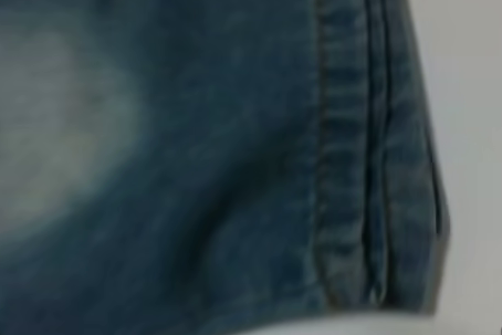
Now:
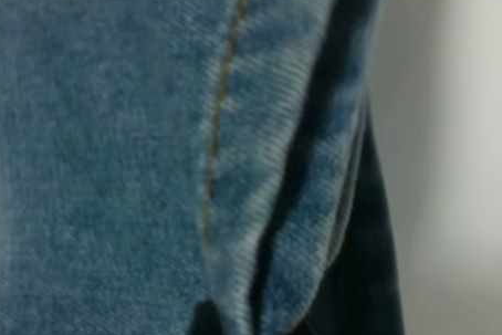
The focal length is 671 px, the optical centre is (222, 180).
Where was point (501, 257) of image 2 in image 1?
out of view
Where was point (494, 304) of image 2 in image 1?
out of view
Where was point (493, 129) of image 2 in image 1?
out of view
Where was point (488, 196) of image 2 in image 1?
out of view
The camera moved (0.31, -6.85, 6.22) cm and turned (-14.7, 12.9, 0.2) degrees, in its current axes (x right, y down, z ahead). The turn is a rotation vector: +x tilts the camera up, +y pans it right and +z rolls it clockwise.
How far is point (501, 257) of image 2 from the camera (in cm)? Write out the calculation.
Same point in image 1: out of view, so can't triangulate
Depth: about 19.7 cm
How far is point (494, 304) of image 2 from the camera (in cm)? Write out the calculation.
Same point in image 1: out of view, so can't triangulate
Depth: about 20.1 cm
